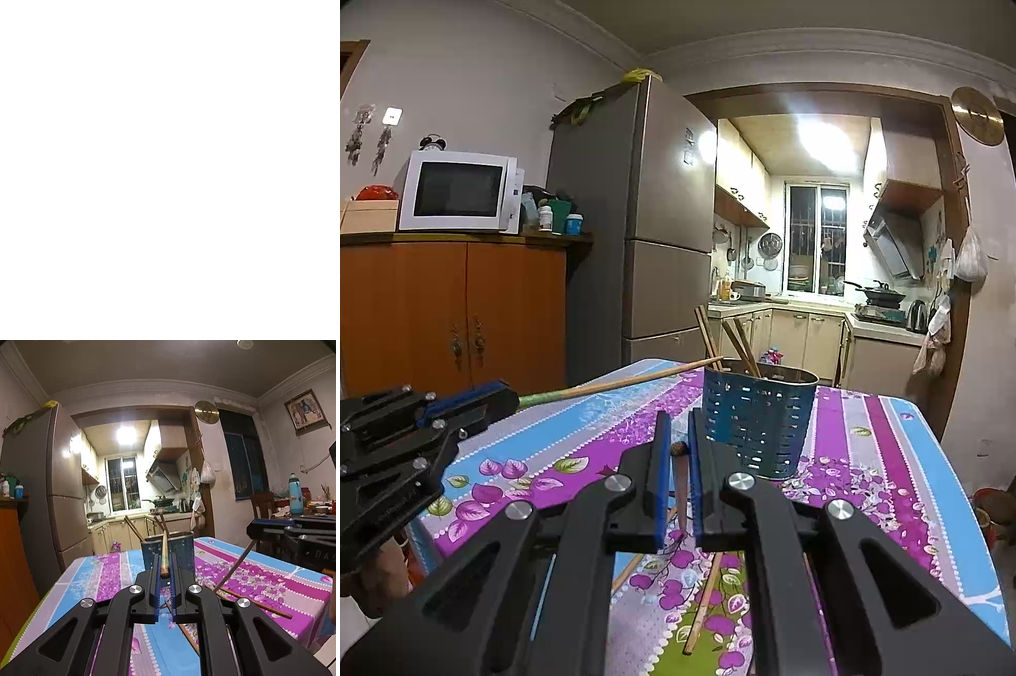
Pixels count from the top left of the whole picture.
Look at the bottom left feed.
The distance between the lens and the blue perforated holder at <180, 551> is 0.410 meters.
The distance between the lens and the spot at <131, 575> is 0.509 meters.
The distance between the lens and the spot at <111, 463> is 3.665 meters.
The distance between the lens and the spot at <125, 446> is 3.307 meters.
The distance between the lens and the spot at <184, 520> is 1.952 meters.
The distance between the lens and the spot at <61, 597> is 0.343 meters.
